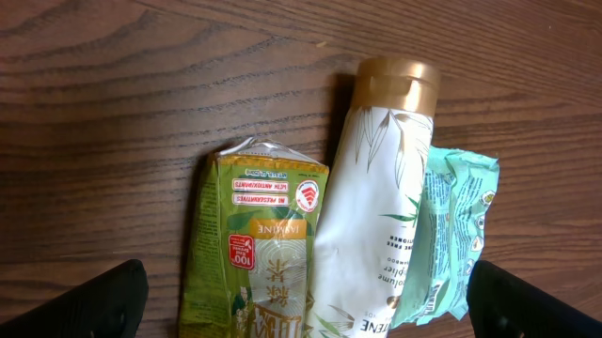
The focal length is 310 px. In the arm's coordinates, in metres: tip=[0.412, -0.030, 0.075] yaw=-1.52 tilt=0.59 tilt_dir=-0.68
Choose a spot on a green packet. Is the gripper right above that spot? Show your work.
Green packet: at (264, 182)
Spot straight below the gripper: (262, 245)
Error right in the picture: about 0.001 m
Error up in the picture: about 0.027 m
Picture right, in the arm's axes = (cos(yaw), sin(yaw)) = (cos(-1.52), sin(-1.52)) = (0.051, -0.999)
Picture up, in the arm's axes = (-sin(yaw), cos(yaw)) = (0.999, 0.051)
Move = error right * picture right + error up * picture up = 0.001 * (0.051, -0.999) + 0.027 * (0.999, 0.051) = (0.027, 0.000) m
New position = tip + move = (0.412, -0.030) + (0.027, 0.000) = (0.439, -0.030) m
Distance to move = sqrt(0.027^2 + 0.000^2) = 0.027 m
Lined up (within 0.02 m)? 0.027 >= 0.02, so no
